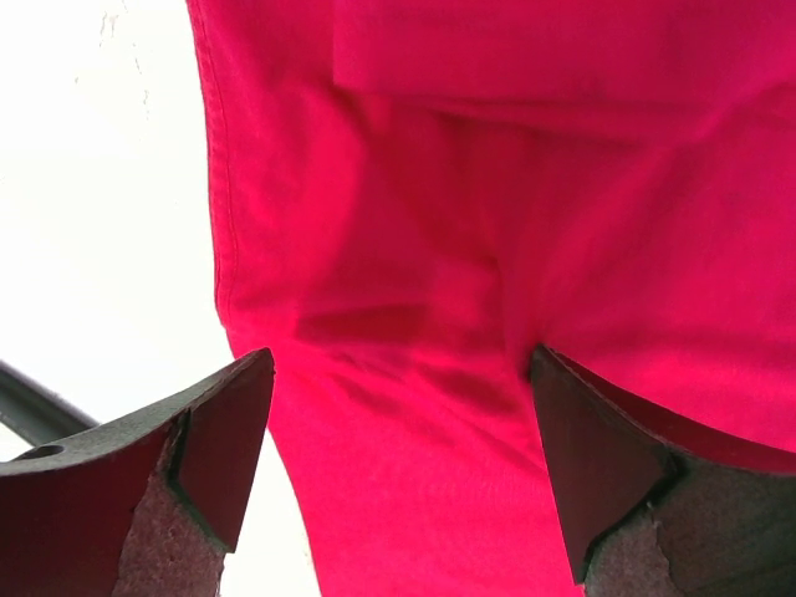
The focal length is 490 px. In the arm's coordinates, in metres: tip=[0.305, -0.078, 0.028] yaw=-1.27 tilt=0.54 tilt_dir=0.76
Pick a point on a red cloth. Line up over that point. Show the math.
Red cloth: pixel (454, 183)
Going straight down, the gripper lands at: (408, 346)
Gap right in the image ≈ 0.013 m
Gap up in the image ≈ 0.052 m
Image right, in the arm's axes = (cos(yaw), sin(yaw)) = (cos(-1.27), sin(-1.27)) = (0.296, -0.955)
Image up, in the arm's axes = (-sin(yaw), cos(yaw)) = (0.955, 0.296)
Move = gap right · image right + gap up · image up = 0.013 · (0.296, -0.955) + 0.052 · (0.955, 0.296) = (0.054, 0.003) m
Target = tip + move = (0.305, -0.078) + (0.054, 0.003) = (0.359, -0.075) m
Distance to move = √(0.054² + 0.003²) = 0.054 m
Lined up already (within 0.02 m)? 0.054 ≥ 0.02, so no
